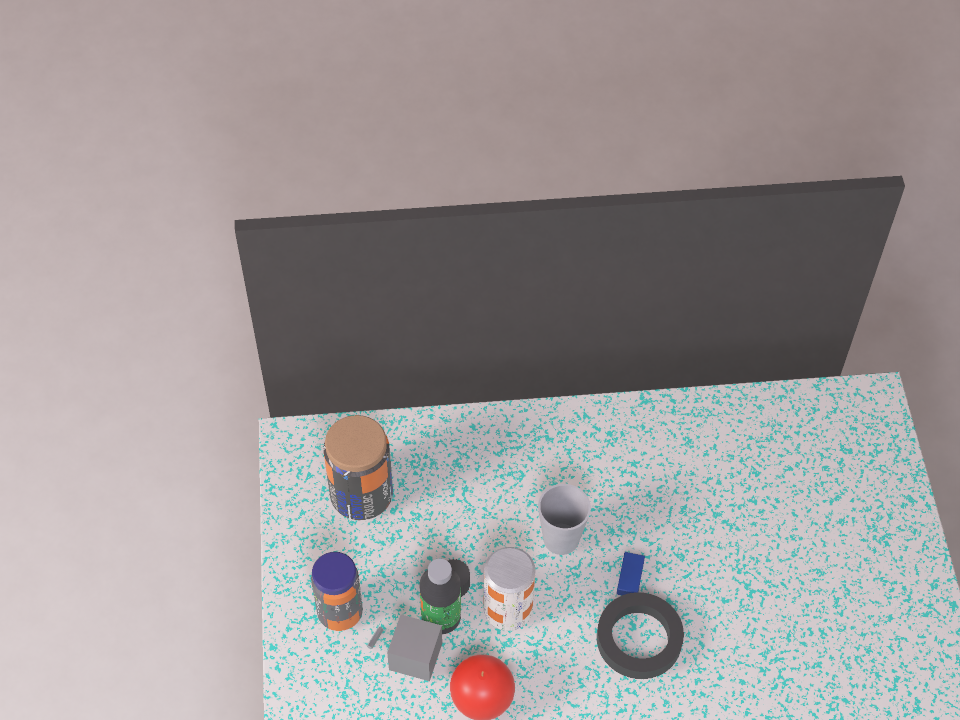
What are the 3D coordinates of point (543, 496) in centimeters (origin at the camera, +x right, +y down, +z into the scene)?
(8.5, 18.3, 219.7)

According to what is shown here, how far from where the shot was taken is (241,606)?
2.880 m

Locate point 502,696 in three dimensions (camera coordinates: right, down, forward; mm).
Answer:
(28, 424, 2069)

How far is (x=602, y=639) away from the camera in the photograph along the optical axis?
215.5 centimetres

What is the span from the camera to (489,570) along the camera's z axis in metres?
2.101

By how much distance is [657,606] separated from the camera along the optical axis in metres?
2.181

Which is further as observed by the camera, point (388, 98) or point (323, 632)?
point (388, 98)

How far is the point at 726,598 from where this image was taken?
221.5cm

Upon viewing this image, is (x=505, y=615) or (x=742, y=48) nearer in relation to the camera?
(x=505, y=615)

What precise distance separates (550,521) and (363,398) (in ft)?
1.822

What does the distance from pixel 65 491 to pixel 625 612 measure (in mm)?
1257

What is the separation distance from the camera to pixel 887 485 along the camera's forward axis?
7.589ft

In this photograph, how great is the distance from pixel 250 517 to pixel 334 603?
35.42 inches

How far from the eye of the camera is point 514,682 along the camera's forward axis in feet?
6.884

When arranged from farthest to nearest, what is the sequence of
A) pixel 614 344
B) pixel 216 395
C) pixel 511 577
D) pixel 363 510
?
pixel 216 395, pixel 614 344, pixel 363 510, pixel 511 577

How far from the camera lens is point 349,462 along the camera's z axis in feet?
7.086

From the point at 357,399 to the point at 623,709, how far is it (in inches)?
31.42
